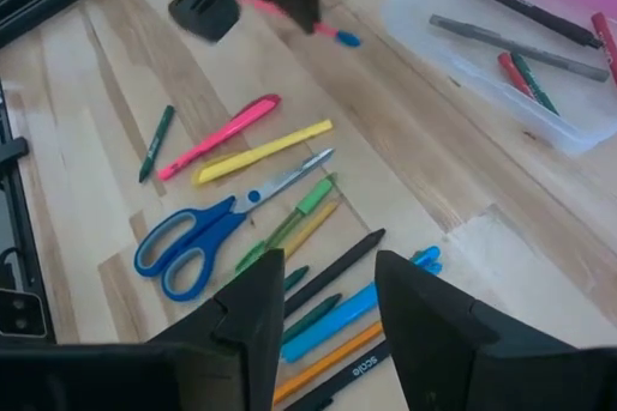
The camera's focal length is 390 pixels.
Suppose the black pen at (565, 28) is moved to where the dark pen at (168, 113) now sits. Which way does it go in the image, right or left?
A) right
B) left
B
Which side edge of the image is the dark pen at (168, 113) not nearer to than the black pen at (565, 28), left or right?
A) right
B) left
A
